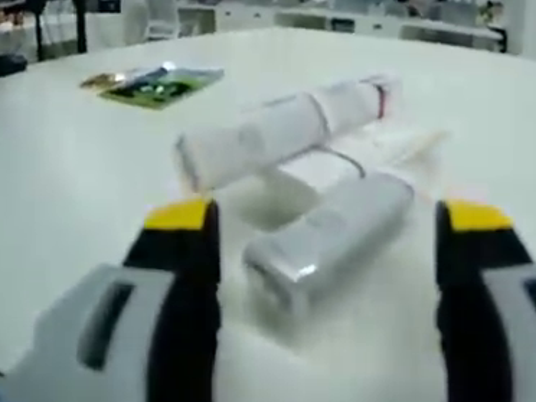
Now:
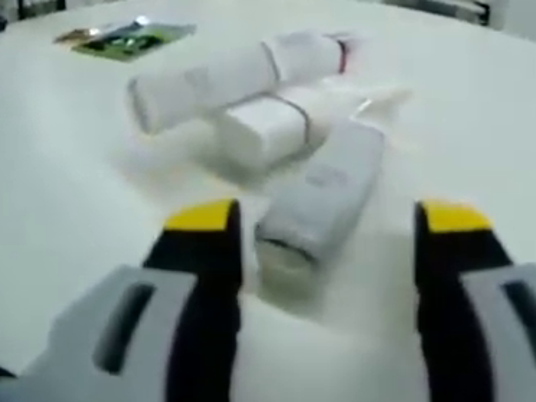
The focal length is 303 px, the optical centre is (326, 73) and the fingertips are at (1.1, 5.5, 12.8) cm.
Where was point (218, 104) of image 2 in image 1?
[269, 160]
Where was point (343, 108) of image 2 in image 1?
[390, 156]
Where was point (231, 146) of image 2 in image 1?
[284, 202]
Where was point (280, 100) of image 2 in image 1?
[330, 152]
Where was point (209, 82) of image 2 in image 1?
[259, 139]
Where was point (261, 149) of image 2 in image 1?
[316, 204]
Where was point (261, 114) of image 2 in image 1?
[314, 168]
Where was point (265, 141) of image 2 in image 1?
[321, 196]
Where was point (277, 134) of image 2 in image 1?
[332, 188]
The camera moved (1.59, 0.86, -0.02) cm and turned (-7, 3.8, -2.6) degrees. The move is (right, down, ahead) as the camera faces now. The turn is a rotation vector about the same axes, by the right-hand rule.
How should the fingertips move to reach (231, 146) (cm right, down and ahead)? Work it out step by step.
Same point in image 1: (284, 202)
Lens distortion: small
Corrected for the turn = (284, 202) rotated by (7, -3.8, 2.6) degrees = (261, 159)
Parallax in x = 261 - 231 = 30 px
Pixels from centre = 261 - 326 = -65 px
Depth = (focal length * move right - pixels from centre * move ahead) / parallax = (303 * 1.59 - (-65) * (-0.02)) / 30 = (481.77 - 1.3) / 30 = 480.47 / 30 = 16.0 cm
Right of the camera: about -5.3 cm
Down from the camera: about 4.1 cm
From the fingertips = (right, down, depth) - fingertips = (-5.3, 4.1, 16.0) - (1.1, 5.5, 12.8) = (-6.4, -1.4, 3.2) cm
Between the fingers? no
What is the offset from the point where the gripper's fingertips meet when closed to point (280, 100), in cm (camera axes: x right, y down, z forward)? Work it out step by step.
Same point in image 1: (330, 152)
Lens distortion: small
Corrected for the turn = (330, 152) rotated by (7, -3.8, 2.6) degrees = (307, 113)
Parallax in x = 307 - 280 = 27 px
Pixels from centre = 307 - 326 = -19 px
Depth = (focal length * move right - pixels from centre * move ahead) / parallax = (303 * 1.59 - (-19) * (-0.02)) / 27 = (481.77 - 0.38) / 27 = 481.39 / 27 = 17.8 cm
Right of the camera = (x - centre x) * depth / focal length = (280 - 326) * 17.8 / 303 = -2.7 cm
Down from the camera = (y - centre y) * depth / focal length = (100 - 73) * 17.8 / 303 = 1.6 cm
From the fingertips = (right, down, depth) - fingertips = (-2.7, 1.6, 17.8) - (1.1, 5.5, 12.8) = (-3.8, -3.9, 5.0) cm
Between the fingers? no
